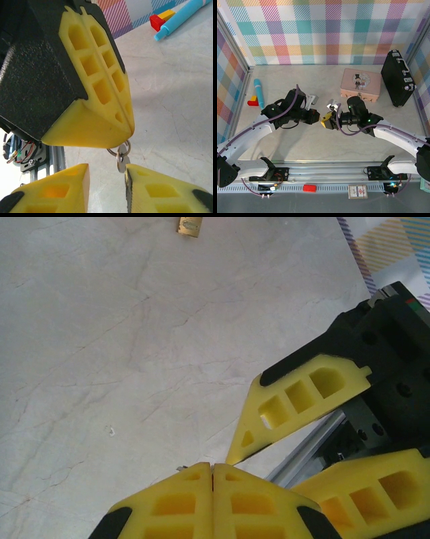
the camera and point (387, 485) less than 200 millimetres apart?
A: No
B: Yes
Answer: B
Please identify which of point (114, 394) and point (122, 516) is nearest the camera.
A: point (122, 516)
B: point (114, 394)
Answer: A
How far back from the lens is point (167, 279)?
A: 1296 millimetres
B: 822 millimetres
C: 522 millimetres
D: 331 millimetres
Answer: D
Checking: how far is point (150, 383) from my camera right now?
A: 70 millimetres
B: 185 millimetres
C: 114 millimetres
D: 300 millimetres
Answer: D
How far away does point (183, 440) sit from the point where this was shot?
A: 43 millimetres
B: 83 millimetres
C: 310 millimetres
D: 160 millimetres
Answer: C
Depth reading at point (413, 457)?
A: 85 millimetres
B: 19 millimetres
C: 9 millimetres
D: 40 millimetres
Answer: A
